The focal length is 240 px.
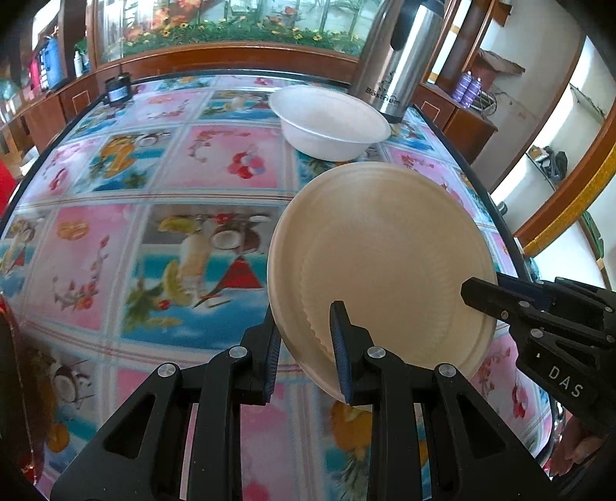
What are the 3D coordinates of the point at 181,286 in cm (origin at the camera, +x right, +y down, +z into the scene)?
(-9.2, 2.6, 15.9)

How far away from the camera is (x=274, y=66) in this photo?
86.1 cm

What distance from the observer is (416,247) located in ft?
0.523

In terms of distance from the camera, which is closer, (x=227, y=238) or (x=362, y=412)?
(x=362, y=412)

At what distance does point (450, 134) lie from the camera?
107.5 centimetres

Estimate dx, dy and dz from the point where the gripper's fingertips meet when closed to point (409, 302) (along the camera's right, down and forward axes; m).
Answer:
(0.072, 0.000, 0.019)

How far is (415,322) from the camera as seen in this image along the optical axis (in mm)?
143

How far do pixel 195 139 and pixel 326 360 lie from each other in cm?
28.6

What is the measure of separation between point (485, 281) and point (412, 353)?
6.5 cm

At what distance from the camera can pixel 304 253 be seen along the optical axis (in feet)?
0.435

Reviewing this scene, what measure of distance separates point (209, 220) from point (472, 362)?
0.731ft

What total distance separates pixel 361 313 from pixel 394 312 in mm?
24

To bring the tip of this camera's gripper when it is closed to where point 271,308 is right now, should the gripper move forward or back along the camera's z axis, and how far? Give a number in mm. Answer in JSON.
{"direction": "back", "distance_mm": 30}

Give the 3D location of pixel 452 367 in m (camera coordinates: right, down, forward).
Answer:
(0.052, 0.041, 0.065)

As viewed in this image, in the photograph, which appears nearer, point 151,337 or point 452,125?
point 151,337

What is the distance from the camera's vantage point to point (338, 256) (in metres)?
0.148

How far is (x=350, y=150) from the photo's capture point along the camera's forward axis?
0.235 m

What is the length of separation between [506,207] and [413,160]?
1183 millimetres

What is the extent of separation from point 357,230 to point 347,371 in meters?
0.100

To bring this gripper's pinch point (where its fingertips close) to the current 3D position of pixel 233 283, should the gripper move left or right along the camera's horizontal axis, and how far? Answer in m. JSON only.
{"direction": "left", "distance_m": 0.053}

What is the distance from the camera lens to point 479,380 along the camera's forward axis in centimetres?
15.6

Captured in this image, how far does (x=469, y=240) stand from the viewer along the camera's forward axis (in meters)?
0.137

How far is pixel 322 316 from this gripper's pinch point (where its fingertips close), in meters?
0.010

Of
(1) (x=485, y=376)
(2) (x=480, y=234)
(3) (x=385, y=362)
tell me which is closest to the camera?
(3) (x=385, y=362)

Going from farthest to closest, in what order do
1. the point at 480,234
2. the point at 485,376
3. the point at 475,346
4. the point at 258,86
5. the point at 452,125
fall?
the point at 452,125, the point at 258,86, the point at 485,376, the point at 480,234, the point at 475,346

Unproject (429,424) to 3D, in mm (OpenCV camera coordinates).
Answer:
(43, 59, 57)
